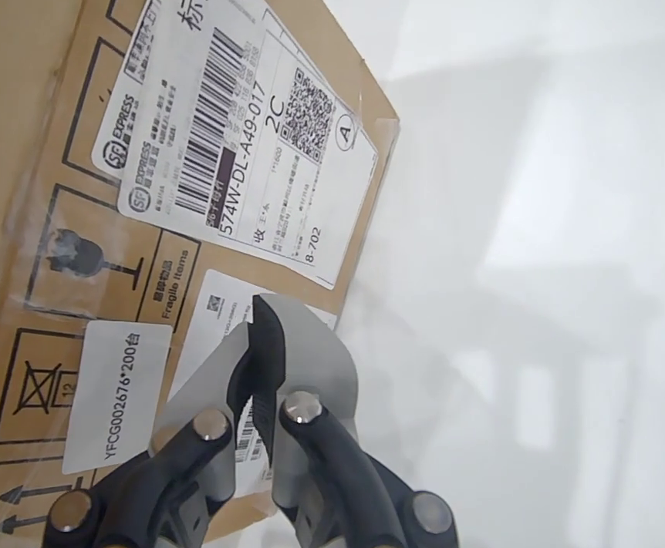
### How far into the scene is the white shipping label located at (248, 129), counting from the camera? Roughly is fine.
12 centimeters

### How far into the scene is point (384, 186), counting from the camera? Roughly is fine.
21 centimeters

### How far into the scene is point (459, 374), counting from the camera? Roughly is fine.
17 centimeters

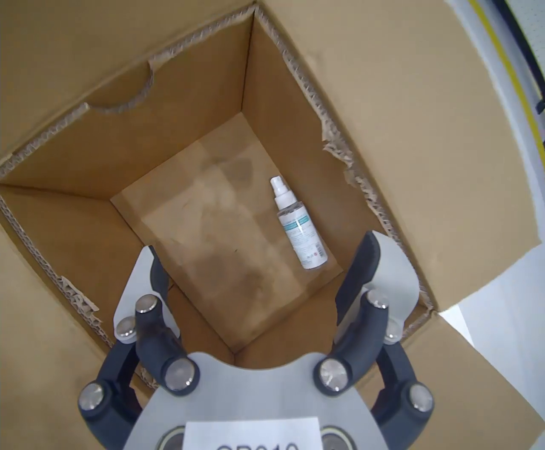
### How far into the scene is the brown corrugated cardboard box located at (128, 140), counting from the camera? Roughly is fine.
18 centimeters

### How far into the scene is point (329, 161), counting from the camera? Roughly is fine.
18 centimeters

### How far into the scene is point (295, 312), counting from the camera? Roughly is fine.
31 centimeters

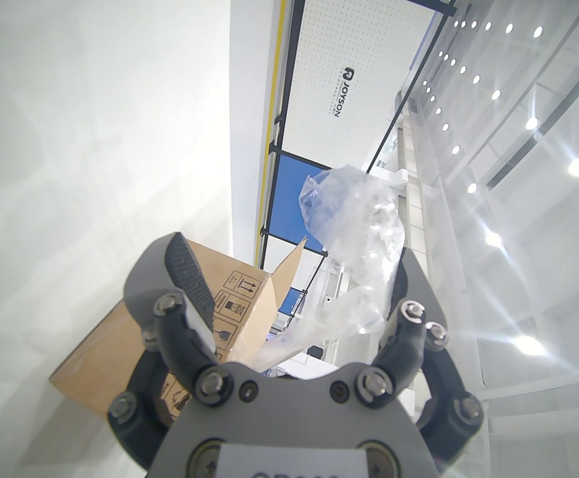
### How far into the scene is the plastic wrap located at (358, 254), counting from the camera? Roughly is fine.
11 centimeters

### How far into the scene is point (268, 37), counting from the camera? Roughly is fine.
153 centimeters

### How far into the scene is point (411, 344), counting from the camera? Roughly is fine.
7 centimeters

